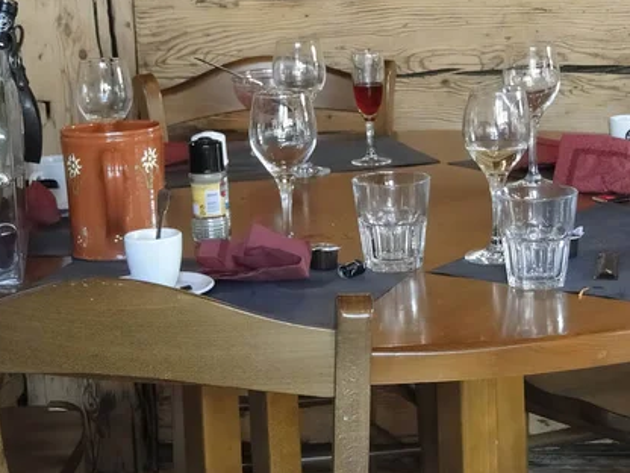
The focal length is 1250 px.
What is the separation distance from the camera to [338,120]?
9.16 feet

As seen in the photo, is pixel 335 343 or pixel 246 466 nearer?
pixel 335 343

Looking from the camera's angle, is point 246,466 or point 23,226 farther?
point 246,466

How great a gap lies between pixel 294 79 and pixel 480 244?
76cm

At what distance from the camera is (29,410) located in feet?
6.40

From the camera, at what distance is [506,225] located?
1.29 metres

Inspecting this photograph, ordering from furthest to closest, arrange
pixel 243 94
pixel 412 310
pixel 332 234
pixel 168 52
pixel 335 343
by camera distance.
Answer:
pixel 168 52, pixel 243 94, pixel 332 234, pixel 412 310, pixel 335 343

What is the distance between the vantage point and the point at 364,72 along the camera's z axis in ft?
6.91

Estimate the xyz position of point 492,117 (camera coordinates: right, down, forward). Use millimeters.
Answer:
(210, -141, 1472)

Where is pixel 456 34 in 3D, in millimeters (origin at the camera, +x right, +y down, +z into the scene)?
(304, -435, 2678)

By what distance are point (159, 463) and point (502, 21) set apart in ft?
4.13

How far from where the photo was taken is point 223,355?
0.95 meters

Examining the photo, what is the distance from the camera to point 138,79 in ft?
7.90

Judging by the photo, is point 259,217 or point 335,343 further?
point 259,217

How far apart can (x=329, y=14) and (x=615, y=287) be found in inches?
60.5

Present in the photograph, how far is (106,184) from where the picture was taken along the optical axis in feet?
4.89

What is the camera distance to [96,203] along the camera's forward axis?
1497 millimetres

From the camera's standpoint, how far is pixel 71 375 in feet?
3.30

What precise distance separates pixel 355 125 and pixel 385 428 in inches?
27.2

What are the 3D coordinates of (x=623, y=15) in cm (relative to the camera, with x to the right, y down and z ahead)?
(65, -47, 263)

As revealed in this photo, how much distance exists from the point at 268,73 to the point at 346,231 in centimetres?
88

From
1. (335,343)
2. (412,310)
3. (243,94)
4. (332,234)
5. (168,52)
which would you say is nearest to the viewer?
(335,343)

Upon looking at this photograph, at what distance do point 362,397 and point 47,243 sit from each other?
0.74 meters
